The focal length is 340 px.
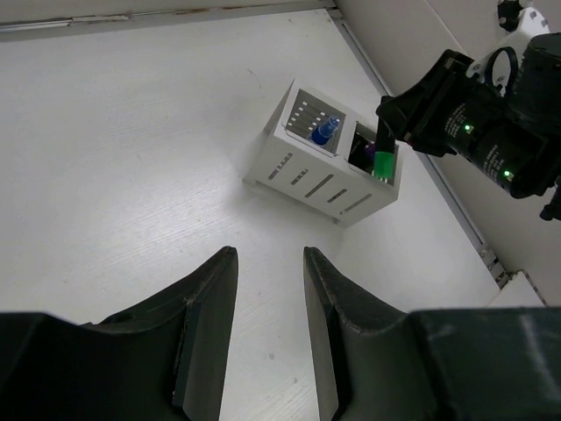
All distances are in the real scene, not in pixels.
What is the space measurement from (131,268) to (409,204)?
49.0cm

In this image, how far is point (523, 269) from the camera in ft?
2.285

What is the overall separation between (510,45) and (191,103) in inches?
16.42

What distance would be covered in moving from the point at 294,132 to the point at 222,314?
0.386 meters

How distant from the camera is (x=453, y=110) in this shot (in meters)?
0.333

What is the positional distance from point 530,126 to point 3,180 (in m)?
0.541

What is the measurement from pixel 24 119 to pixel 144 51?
202 millimetres

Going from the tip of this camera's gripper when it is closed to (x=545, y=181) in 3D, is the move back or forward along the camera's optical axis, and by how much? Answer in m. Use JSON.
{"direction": "forward", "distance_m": 0.130}

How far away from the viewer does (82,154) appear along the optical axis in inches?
17.53

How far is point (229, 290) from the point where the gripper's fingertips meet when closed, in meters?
0.028

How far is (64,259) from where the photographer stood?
39.8 cm

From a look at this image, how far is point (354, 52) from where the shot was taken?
737mm

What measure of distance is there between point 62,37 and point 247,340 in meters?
0.503

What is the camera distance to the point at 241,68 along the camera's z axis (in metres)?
0.596

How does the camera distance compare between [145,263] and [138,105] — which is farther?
[138,105]

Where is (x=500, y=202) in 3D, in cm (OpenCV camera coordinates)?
(43.3, -2.6, 67.8)

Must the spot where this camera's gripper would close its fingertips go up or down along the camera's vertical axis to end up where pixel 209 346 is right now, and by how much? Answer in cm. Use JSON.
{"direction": "down", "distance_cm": 2.0}

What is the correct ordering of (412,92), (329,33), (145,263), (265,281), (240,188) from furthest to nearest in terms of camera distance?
(329,33) > (240,188) > (265,281) > (145,263) > (412,92)

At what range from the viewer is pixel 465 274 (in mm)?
644

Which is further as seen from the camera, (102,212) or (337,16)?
(337,16)

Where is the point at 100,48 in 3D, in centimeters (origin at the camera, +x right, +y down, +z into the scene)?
(-27.2, -24.8, 50.6)

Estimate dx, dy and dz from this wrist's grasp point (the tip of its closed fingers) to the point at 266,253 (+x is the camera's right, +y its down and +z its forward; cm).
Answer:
(-1.9, 4.0, 35.1)

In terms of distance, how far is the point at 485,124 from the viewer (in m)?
0.303

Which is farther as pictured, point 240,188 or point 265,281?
point 240,188

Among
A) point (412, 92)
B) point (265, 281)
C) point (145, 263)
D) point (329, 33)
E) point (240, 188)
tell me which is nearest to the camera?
point (412, 92)

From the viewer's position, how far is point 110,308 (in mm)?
400

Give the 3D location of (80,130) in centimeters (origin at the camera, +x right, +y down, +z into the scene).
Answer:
(-27.1, -11.4, 45.4)
